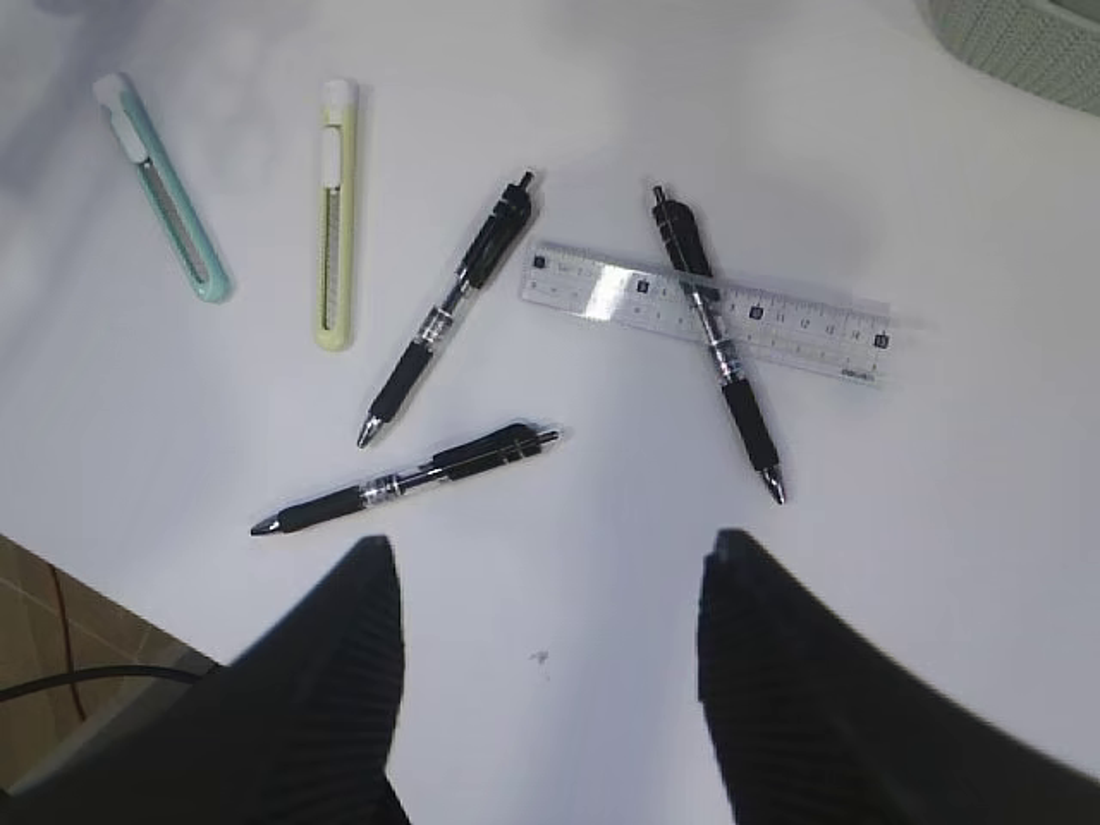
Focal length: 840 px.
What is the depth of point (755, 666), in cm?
9.5
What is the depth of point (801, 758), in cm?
8.1
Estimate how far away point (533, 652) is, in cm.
36.9
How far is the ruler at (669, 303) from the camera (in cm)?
36.0
